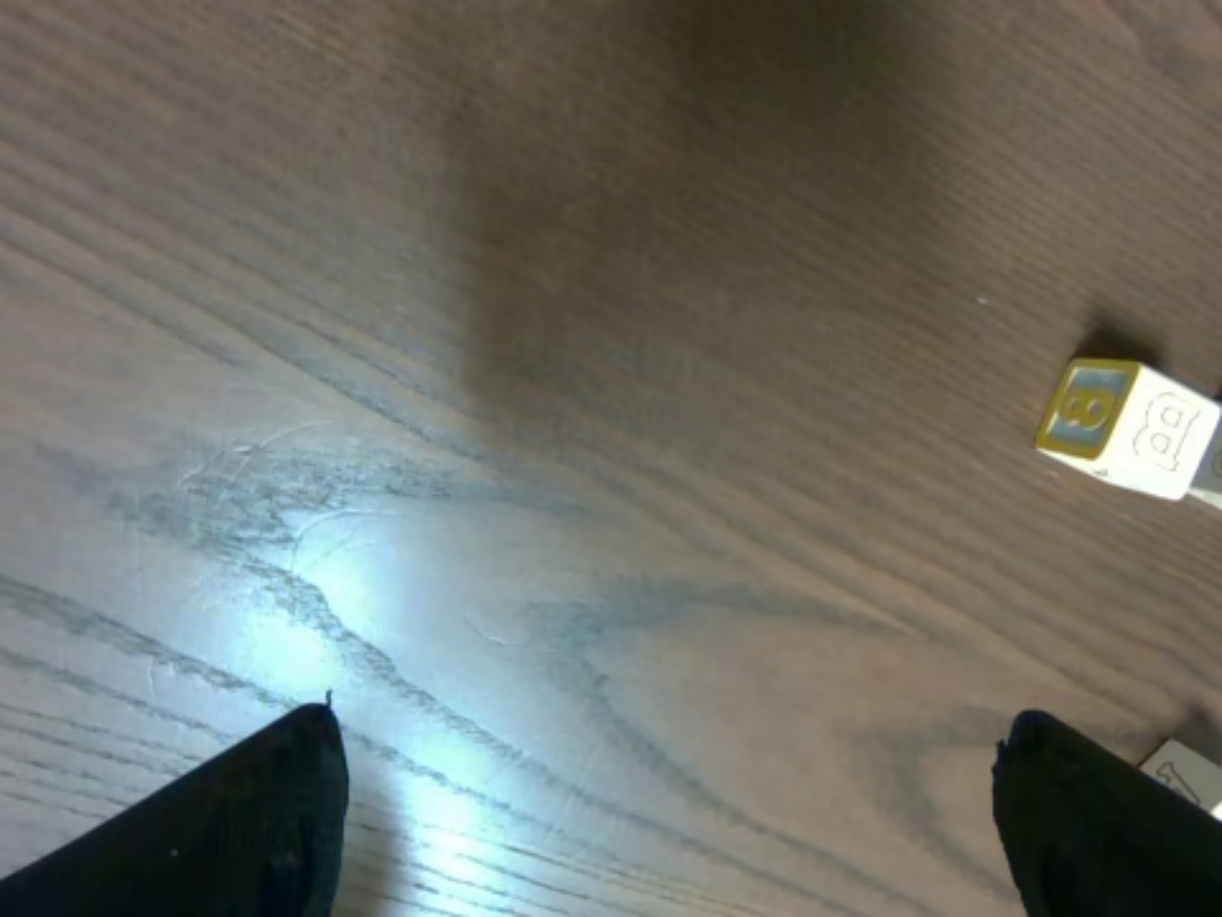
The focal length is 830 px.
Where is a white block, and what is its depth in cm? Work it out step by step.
Position in the image: (1129, 424)
Opposite edges: (1105, 478), (1154, 369)
Span in pixels = √((1154 − 1105)² + (478 − 369)²) = 120 px
Physical span ≈ 3.2 cm
Depth = focal length × physical span ÷ span in pixels = 830 × 3.2 ÷ 120 = 22.1 cm
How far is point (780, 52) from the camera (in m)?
0.215
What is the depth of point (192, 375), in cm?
19.8
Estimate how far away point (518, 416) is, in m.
0.216
